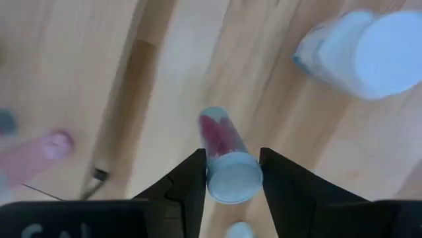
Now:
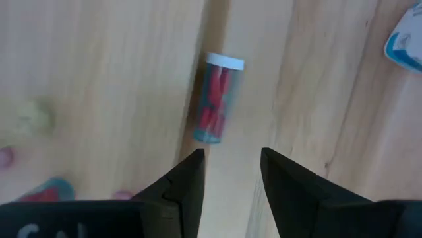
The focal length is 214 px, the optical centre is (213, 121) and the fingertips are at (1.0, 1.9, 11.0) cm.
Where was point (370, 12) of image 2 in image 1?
[286, 24]
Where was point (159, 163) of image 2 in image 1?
[92, 112]
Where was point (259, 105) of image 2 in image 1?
[192, 78]
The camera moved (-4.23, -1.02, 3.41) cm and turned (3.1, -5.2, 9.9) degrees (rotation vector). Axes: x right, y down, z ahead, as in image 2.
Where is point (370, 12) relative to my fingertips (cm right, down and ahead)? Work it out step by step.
In image 1: (286, 24)
Lens distortion: small
With the camera's turn undone = (286, 24) rotated by (-3.1, 5.2, -9.9) degrees = (289, 22)
Parallax in x = 289 - 370 = -81 px
Pixels from centre = 289 - 213 = 76 px
Depth = (focal length × move right - pixels from centre × move ahead) / parallax = (214 × (-4.23) - 76 × 3.41) / (-81) = (-905.22 - 259.16) / (-81) = -1164.38 / (-81) = 14.4 cm
Right of the camera ≈ 10.8 cm
Down from the camera ≈ -7.5 cm
Offset = (right, down, depth) - fingertips = (10.8, -7.5, 14.4) - (1.0, 1.9, 11.0) = (9.8, -9.4, 3.4) cm
Between the fingers? no
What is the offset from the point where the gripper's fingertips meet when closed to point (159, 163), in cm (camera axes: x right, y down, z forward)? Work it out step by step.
In image 1: (92, 112)
Lens distortion: small
With the camera's turn undone = (92, 112) rotated by (-3.1, 5.2, -9.9) degrees = (117, 142)
Parallax in x = 117 - 159 = -42 px
Pixels from centre = 117 - 213 = -96 px
Depth = (focal length × move right - pixels from centre × move ahead) / parallax = (214 × (-4.23) - (-96) × 3.41) / (-42) = (-905.22 - (-327.36)) / (-42) = -577.86 / (-42) = 13.8 cm
Right of the camera = (x - centre x) × depth / focal length = (159 - 213) × 13.8 / 214 = -3.5 cm
Down from the camera = (y - centre y) × depth / focal length = (163 - 121) × 13.8 / 214 = 2.7 cm
Offset = (right, down, depth) - fingertips = (-3.5, 2.7, 13.8) - (1.0, 1.9, 11.0) = (-4.5, 0.8, 2.8) cm
Between the fingers? no
